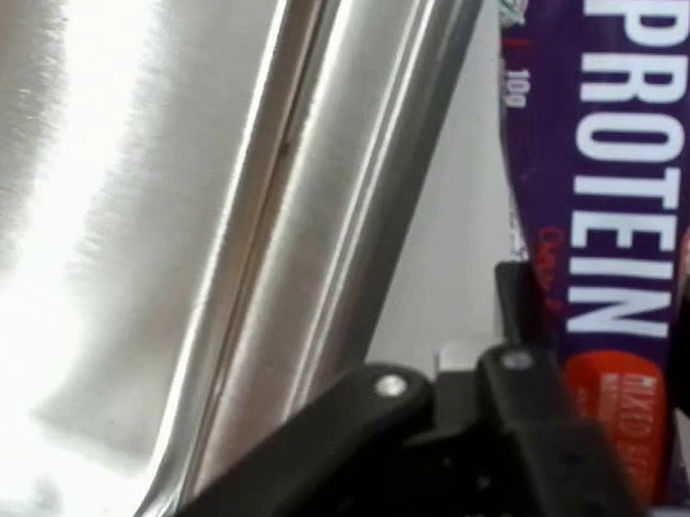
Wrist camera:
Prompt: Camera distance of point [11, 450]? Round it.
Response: 38 cm.

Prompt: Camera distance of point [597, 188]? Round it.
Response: 13 cm.

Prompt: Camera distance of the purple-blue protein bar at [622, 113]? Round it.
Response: 13 cm.

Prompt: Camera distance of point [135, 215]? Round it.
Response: 35 cm.

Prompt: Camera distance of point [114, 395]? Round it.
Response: 37 cm.

